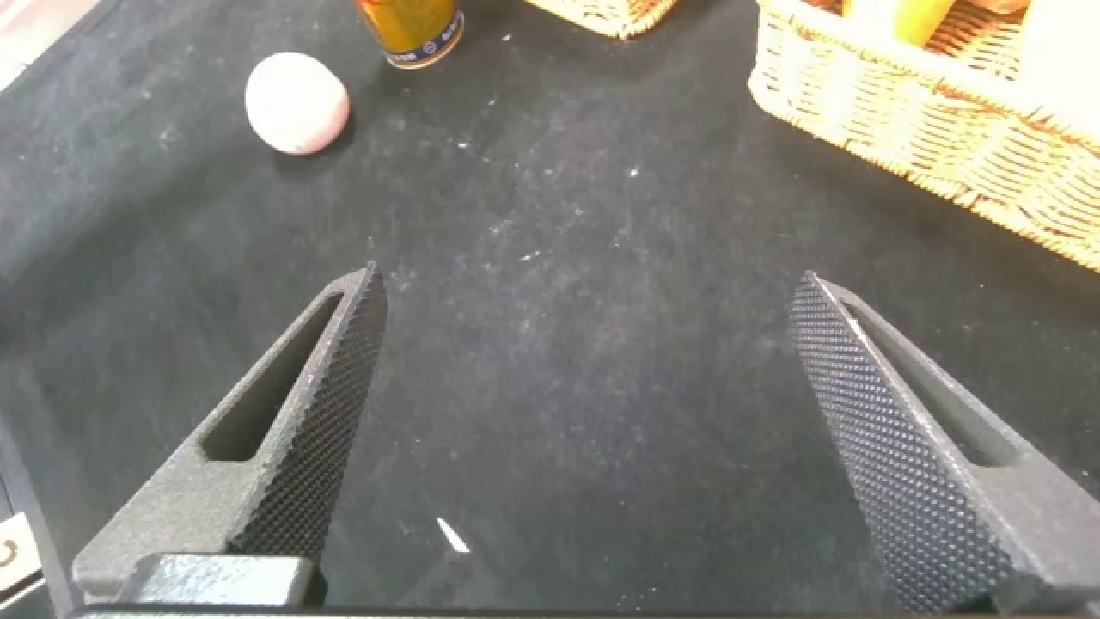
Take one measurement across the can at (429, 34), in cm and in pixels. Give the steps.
Real size ≈ 5.8 cm
Opposite edges: (375, 34), (459, 34)
Apparent size = 459 - 375 = 84 px
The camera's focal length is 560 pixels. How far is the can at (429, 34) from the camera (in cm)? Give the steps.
Depth = focal length × real size / apparent size = 560 × 5.8 / 84 = 38.7 cm
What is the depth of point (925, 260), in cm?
25.0
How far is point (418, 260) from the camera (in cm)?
33.7
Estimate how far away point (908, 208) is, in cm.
26.1
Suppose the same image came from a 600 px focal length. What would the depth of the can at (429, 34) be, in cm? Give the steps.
Depth = focal length × real size / apparent size = 600 × 5.8 / 84 = 41.4 cm
